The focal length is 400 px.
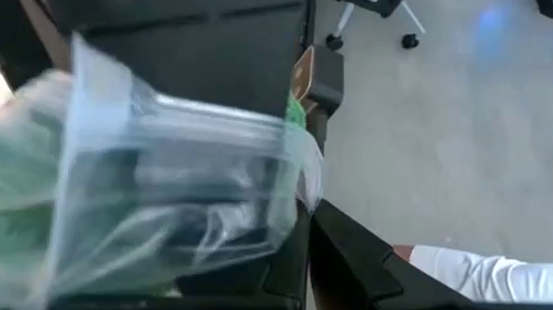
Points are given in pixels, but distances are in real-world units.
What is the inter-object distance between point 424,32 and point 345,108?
2.142 feet

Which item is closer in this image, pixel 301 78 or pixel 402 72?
pixel 301 78

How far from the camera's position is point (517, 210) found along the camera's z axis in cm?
139.6

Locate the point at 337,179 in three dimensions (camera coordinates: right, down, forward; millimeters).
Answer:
(176, 72, 1191)

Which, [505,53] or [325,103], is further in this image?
[505,53]

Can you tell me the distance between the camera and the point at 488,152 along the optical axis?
1.49 m

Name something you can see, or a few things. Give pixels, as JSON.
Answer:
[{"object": "clear wrapper", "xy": [107, 246]}]

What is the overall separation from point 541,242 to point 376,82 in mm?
763

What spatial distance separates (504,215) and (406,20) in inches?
34.21

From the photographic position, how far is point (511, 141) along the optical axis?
61.69 inches

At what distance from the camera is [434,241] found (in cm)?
121.7

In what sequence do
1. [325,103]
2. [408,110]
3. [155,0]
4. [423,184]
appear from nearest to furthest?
[155,0] → [325,103] → [423,184] → [408,110]

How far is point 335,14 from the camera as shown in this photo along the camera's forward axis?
60.24 inches

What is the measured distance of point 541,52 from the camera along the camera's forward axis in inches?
77.29

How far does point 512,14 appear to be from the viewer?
2050 millimetres

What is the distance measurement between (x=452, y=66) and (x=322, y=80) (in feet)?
5.21

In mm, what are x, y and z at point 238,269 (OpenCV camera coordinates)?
(-6, 19, 67)

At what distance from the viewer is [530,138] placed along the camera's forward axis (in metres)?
1.61
